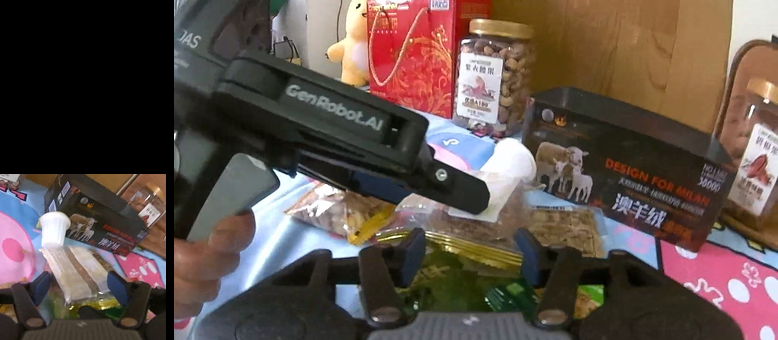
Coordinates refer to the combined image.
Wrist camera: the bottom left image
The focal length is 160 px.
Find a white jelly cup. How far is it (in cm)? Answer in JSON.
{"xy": [54, 230], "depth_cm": 21.1}
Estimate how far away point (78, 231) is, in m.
0.266
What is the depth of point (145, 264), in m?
0.394
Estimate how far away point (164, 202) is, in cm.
40.2
